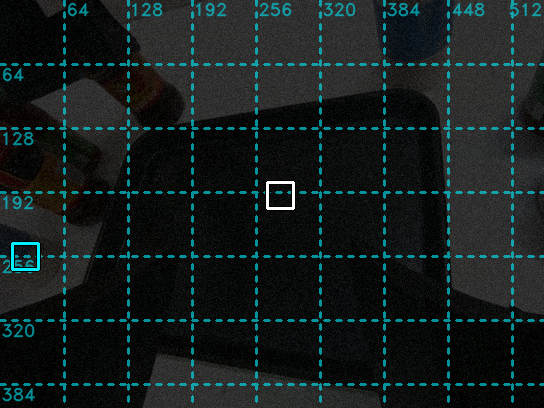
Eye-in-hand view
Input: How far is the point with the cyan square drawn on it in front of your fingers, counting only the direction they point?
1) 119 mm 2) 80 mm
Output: 1
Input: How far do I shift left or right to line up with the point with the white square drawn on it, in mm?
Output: Right: 13 mm
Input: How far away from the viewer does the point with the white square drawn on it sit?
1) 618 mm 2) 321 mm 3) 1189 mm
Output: 2
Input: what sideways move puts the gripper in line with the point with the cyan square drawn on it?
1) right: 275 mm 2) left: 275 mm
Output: 2
